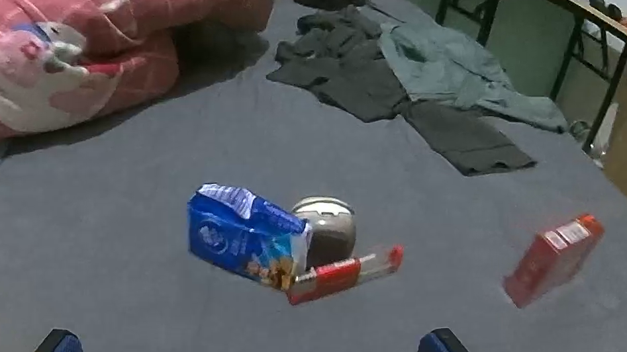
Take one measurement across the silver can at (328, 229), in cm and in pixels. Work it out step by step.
True size ≈ 4.9 cm
Endpoints: (319, 197), (337, 260)
Size in pixels = √((337 − 319)² + (260 − 197)²) = 66 px
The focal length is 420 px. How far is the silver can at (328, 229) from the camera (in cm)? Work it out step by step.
Distance = focal length × true size ÷ size in pixels = 420 × 4.9 ÷ 66 = 31.2 cm
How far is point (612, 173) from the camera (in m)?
1.469
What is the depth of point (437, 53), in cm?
54.5
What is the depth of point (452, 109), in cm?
49.1
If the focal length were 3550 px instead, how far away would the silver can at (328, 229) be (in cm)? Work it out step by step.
Distance = focal length × true size ÷ size in pixels = 3550 × 4.9 ÷ 66 = 263.6 cm
